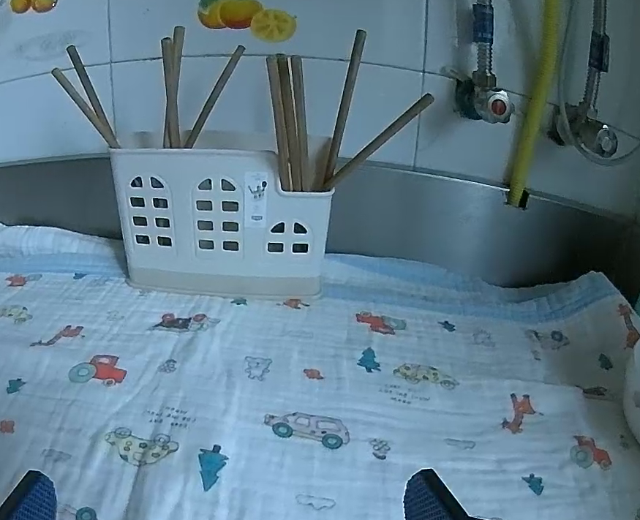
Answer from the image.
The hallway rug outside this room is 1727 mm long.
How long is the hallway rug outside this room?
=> The hallway rug is 1727 mm long.
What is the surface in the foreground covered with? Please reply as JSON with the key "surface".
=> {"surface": "a white cloth with a colourful printed pattern"}
I'm checking: the surface at 483,331 further than 30 centimetres from the camera?
=> Yep.
Determine whether the white utensil holder at pixel 225,223 or the white cloth at pixel 229,409 is closer to the camera.
=> The white cloth.
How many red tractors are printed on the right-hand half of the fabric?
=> There is one red tractor printed on that half.
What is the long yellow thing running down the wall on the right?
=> It looks like a yellow pipe or hose.
